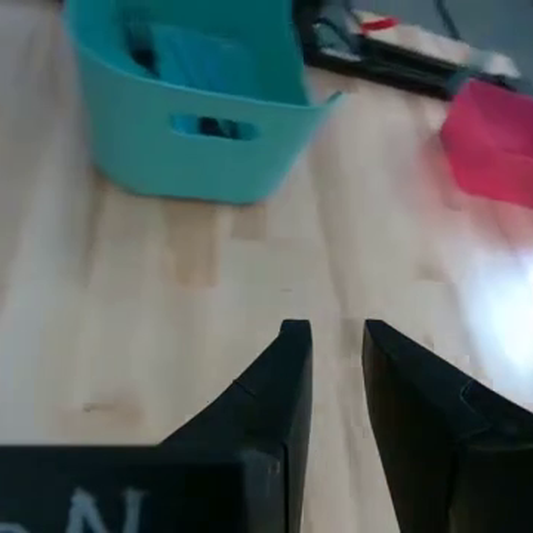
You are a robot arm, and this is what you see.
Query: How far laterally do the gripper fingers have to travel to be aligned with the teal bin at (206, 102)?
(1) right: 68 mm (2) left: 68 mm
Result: (2) left: 68 mm
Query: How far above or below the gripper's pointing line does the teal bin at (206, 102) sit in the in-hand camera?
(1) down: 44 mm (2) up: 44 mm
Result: (2) up: 44 mm
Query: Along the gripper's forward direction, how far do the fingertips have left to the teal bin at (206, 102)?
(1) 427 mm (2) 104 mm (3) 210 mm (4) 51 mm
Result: (3) 210 mm
